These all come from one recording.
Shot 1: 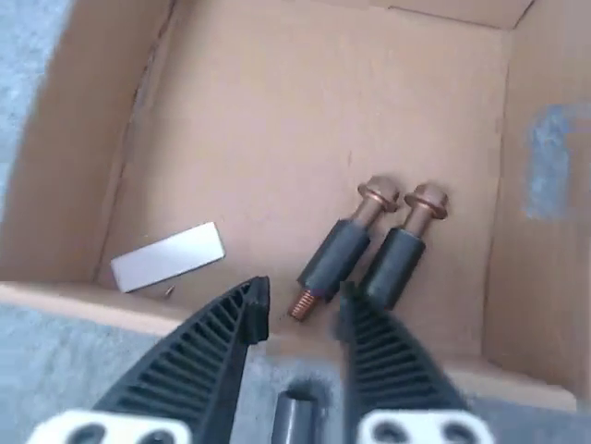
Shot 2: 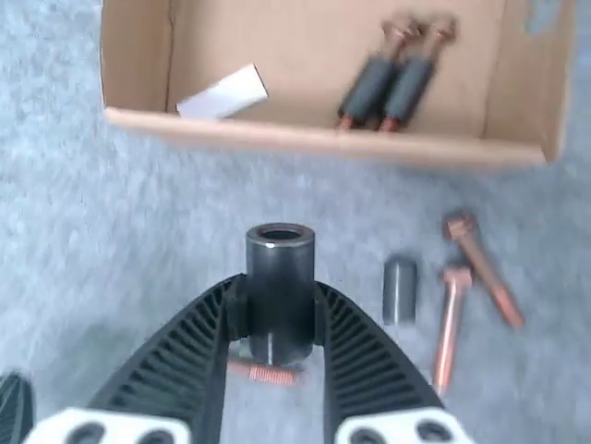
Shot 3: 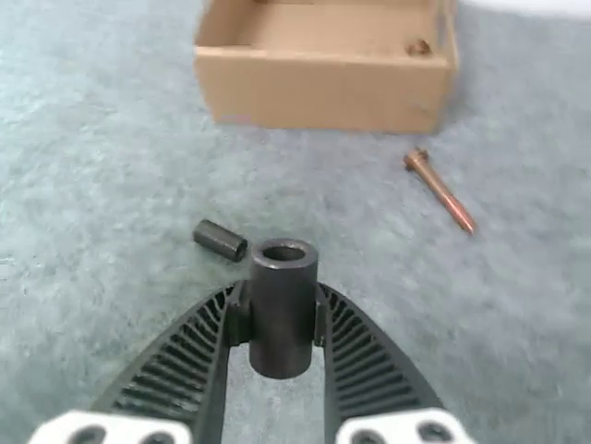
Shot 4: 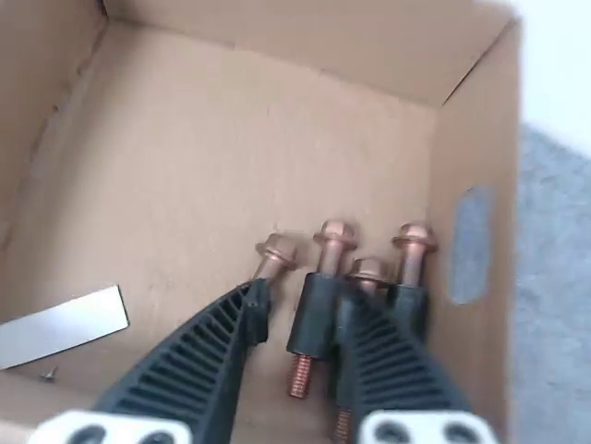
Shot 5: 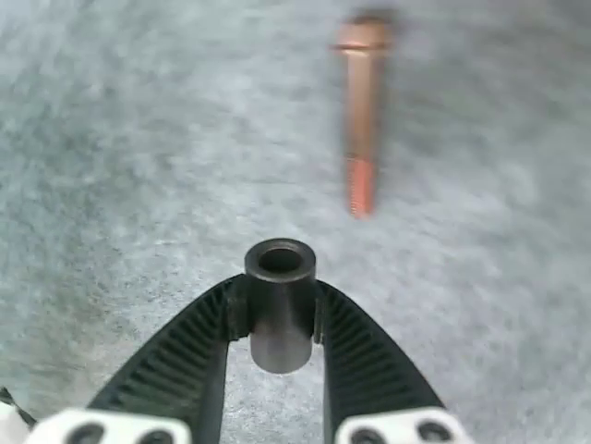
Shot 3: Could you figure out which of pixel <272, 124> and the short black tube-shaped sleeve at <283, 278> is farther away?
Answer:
Pixel <272, 124>.
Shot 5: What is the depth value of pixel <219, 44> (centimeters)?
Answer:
Around 14.7cm.
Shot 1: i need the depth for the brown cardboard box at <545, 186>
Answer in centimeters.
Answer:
Around 16.8cm.
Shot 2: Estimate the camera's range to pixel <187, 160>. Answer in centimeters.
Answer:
Around 24.4cm.
